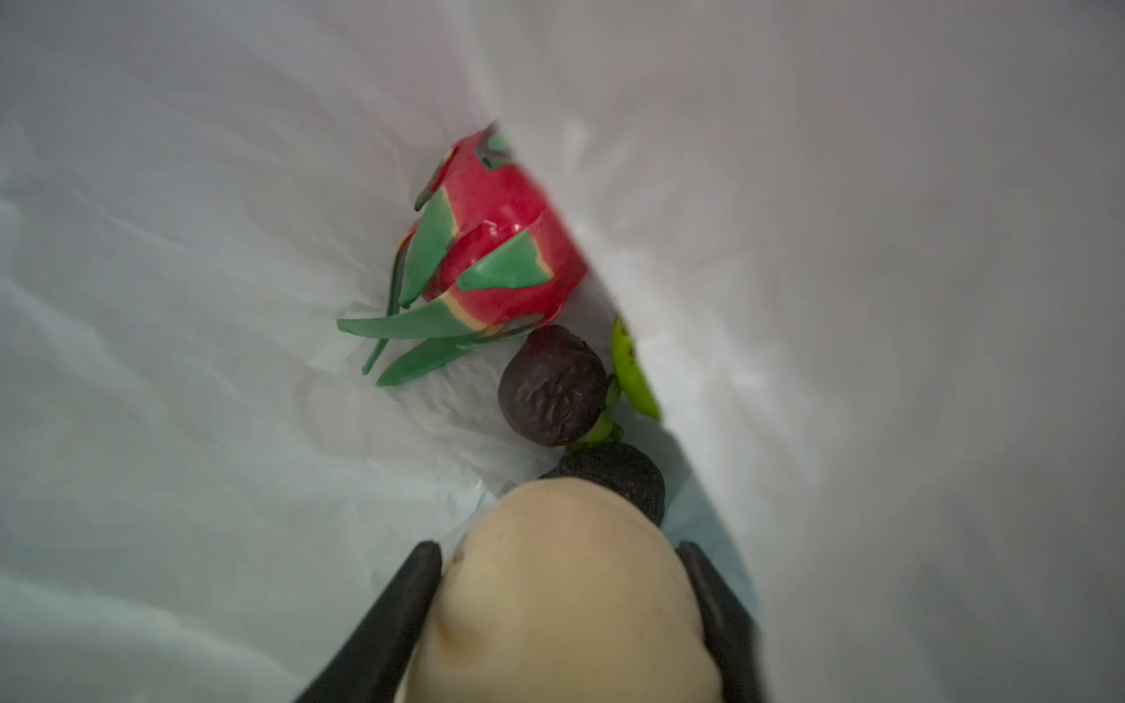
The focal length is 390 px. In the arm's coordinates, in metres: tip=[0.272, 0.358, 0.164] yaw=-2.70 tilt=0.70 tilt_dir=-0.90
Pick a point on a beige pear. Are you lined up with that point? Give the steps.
Beige pear: pixel (565, 615)
Where the gripper would land if lowered straight down: (554, 566)
Gap right in the picture ≈ 0.007 m
Gap up in the picture ≈ -0.001 m
Picture right, in the arm's axes = (cos(yaw), sin(yaw)) = (cos(-2.70), sin(-2.70)) = (-0.904, -0.427)
Picture up, in the arm's axes = (-sin(yaw), cos(yaw)) = (0.427, -0.904)
Move = gap right · picture right + gap up · picture up = 0.007 · (-0.904, -0.427) + (-0.001) · (0.427, -0.904) = (-0.007, -0.002) m
Target = tip + move = (0.272, 0.358) + (-0.007, -0.002) = (0.265, 0.356) m
Distance to move = √((-0.007)² + (-0.002)²) = 0.007 m
Lined up (within 0.02 m)? 0.007 < 0.02, so yes
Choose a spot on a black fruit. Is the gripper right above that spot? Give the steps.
Black fruit: pixel (552, 391)
Where the gripper would land if lowered straight down: (554, 566)
Gap right in the picture ≈ -0.019 m
Gap up in the picture ≈ 0.047 m
Picture right, in the arm's axes = (cos(yaw), sin(yaw)) = (cos(-2.70), sin(-2.70)) = (-0.904, -0.427)
Picture up, in the arm's axes = (-sin(yaw), cos(yaw)) = (0.427, -0.904)
Move = gap right · picture right + gap up · picture up = -0.019 · (-0.904, -0.427) + 0.047 · (0.427, -0.904) = (0.037, -0.034) m
Target = tip + move = (0.272, 0.358) + (0.037, -0.034) = (0.309, 0.324) m
Distance to move = √(0.037² + (-0.034)²) = 0.050 m
Lined up (within 0.02 m)? 0.050 ≥ 0.02, so no
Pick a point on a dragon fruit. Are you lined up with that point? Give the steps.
Dragon fruit: pixel (505, 230)
Where the gripper would land if lowered straight down: (554, 566)
Gap right in the picture ≈ -0.030 m
Gap up in the picture ≈ 0.108 m
Picture right, in the arm's axes = (cos(yaw), sin(yaw)) = (cos(-2.70), sin(-2.70)) = (-0.904, -0.427)
Picture up, in the arm's axes = (-sin(yaw), cos(yaw)) = (0.427, -0.904)
Move = gap right · picture right + gap up · picture up = -0.030 · (-0.904, -0.427) + 0.108 · (0.427, -0.904) = (0.073, -0.085) m
Target = tip + move = (0.272, 0.358) + (0.073, -0.085) = (0.345, 0.273) m
Distance to move = √(0.073² + (-0.085)²) = 0.112 m
Lined up (within 0.02 m)? 0.112 ≥ 0.02, so no
